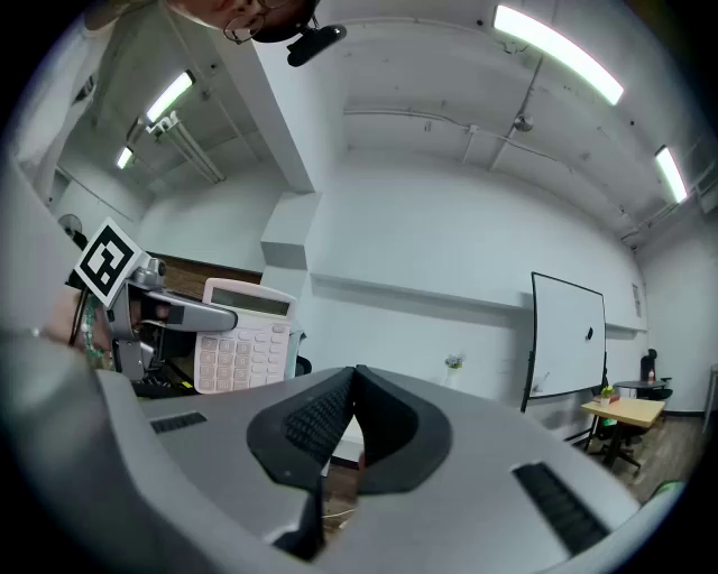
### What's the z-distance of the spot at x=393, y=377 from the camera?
Roughly 9.2 centimeters from the viewpoint.

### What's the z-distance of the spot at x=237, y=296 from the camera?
Roughly 16.8 centimeters from the viewpoint.

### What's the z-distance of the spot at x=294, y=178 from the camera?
Roughly 120.6 centimeters from the viewpoint.

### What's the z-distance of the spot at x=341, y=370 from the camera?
Roughly 10.0 centimeters from the viewpoint.

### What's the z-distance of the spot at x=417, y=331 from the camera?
Roughly 122.6 centimeters from the viewpoint.

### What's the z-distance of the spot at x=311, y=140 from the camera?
Roughly 106.9 centimeters from the viewpoint.

